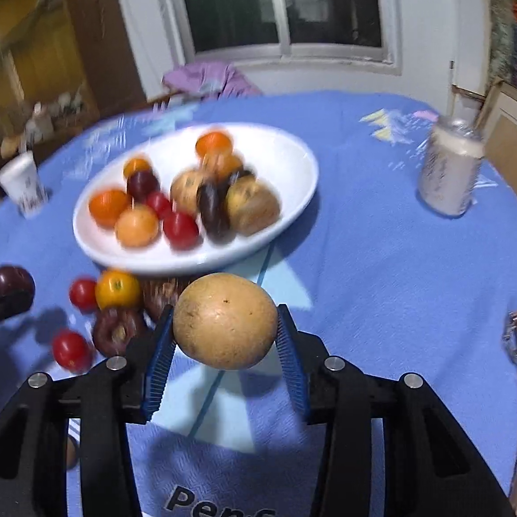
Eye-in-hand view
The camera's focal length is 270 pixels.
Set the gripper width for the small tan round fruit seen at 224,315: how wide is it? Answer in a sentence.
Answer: A gripper closing on the small tan round fruit seen at 224,315 needs an opening of about 4.2 centimetres.
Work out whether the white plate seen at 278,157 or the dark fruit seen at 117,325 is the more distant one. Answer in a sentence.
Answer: Seen from the camera, of the white plate seen at 278,157 and the dark fruit seen at 117,325 the further one is the white plate.
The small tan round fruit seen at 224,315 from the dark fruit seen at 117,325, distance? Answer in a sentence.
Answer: From the small tan round fruit seen at 224,315 to the dark fruit seen at 117,325 it is 10.1 centimetres.
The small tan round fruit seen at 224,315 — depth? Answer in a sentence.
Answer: Looking through the camera, the small tan round fruit seen at 224,315 is about 9.9 centimetres away.
